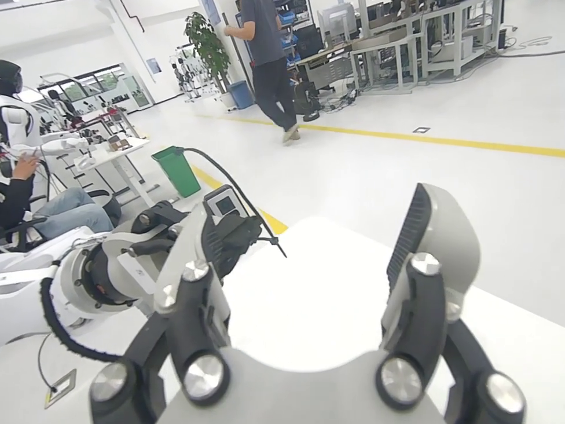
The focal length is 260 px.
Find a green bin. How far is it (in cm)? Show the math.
Location: (180, 176)
Opposite edges: (163, 149), (195, 192)
Span in the image = sqrt((195 - 163)**2 + (192 - 149)**2) = 54 px
Real span ~ 49.9 cm
Depth = focal length * real span / span in the image = 260 * 49.9 / 54 = 240.3 cm
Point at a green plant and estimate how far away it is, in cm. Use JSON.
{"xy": [201, 33], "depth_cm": 472.2}
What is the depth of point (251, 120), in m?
4.442
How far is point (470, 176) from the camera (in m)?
1.649
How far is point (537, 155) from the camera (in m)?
1.628
